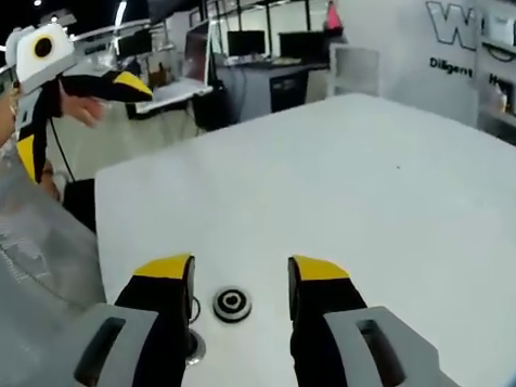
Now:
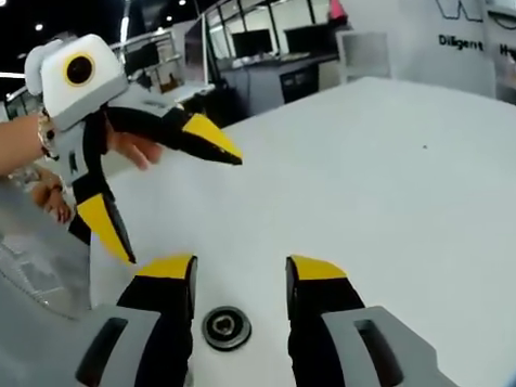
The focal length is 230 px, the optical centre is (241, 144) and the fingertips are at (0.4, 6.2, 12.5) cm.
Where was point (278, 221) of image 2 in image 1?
[270, 220]
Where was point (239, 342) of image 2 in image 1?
[245, 315]
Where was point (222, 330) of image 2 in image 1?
[230, 304]
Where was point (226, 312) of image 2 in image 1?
[233, 291]
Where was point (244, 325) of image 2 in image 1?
[247, 302]
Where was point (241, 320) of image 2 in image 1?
[245, 298]
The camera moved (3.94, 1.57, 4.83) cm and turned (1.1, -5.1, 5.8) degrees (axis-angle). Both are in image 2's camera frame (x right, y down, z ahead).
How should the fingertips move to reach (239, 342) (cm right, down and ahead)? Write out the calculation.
Same point in image 1: (245, 315)
Lens distortion: too large to triangulate
Depth by eye ≈ 13.4 cm
Right of the camera ≈ -0.2 cm
Down from the camera ≈ 16.0 cm
Offset = (right, down, depth) − fingertips = (-0.2, 16.0, 13.4) − (0.4, 6.2, 12.5) = (-0.6, 9.8, 0.9) cm
Between the fingers? no
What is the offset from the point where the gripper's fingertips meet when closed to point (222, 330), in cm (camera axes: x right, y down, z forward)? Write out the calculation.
Same point in image 1: (230, 304)
Lens distortion: too large to triangulate
Depth by eye ≈ 14.4 cm
Right of the camera ≈ -1.5 cm
Down from the camera ≈ 15.3 cm
Offset = (right, down, depth) − fingertips = (-1.5, 15.3, 14.4) − (0.4, 6.2, 12.5) = (-1.9, 9.1, 1.9) cm
Between the fingers? no
